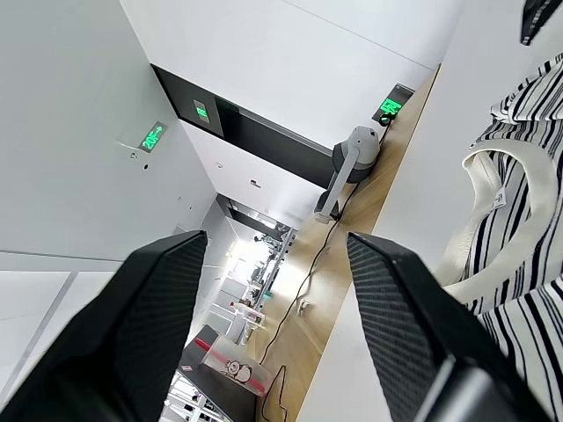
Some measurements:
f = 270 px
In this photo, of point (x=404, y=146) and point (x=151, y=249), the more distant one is point (x=404, y=146).
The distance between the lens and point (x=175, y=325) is 0.078 m.
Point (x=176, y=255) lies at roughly 0.079 m from the camera.
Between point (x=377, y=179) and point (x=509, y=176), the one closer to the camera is point (x=509, y=176).
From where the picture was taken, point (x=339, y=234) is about 0.688 m away.
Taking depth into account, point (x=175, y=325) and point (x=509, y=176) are 0.249 m apart.
